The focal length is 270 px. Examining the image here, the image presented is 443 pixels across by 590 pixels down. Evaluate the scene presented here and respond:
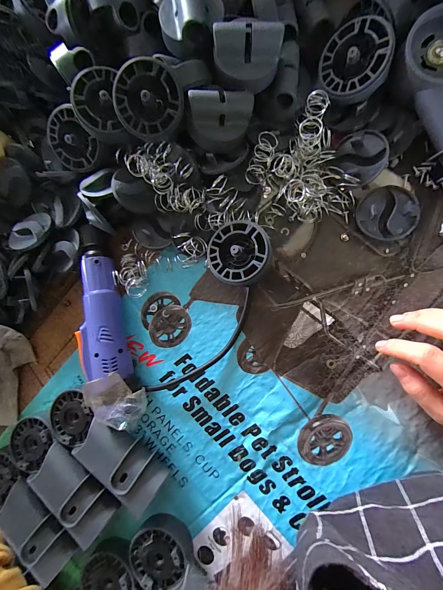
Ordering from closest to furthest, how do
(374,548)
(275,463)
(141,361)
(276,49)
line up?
(374,548)
(276,49)
(275,463)
(141,361)

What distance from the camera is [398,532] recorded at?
0.595 ft

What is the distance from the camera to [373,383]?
28.1 centimetres

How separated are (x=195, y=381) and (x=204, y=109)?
28.8 cm

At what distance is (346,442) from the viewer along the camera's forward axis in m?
0.278

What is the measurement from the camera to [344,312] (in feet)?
0.947

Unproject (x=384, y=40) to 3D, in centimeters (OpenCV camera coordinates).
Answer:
(14.8, -23.1, 24.2)

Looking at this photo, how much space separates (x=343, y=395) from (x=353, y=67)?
33.6cm

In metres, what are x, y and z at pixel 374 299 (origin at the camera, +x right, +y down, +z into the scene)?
(0.165, 0.005, 0.285)

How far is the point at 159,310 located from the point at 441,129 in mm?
342

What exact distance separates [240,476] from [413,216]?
33.2 centimetres

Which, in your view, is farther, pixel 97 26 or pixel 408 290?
pixel 97 26

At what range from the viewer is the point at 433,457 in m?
0.262

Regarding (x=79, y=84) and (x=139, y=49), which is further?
(x=139, y=49)

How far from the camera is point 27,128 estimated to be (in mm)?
362

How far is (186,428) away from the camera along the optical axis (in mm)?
310

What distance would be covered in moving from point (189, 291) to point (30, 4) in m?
0.366

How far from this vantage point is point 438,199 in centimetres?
27.6

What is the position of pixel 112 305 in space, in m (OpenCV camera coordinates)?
(-0.131, 0.013, 0.321)

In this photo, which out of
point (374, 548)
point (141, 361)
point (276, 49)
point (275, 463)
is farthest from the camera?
point (141, 361)

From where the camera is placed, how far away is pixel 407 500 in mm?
206

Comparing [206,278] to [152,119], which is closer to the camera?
[152,119]

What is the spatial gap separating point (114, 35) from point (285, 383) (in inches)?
18.21
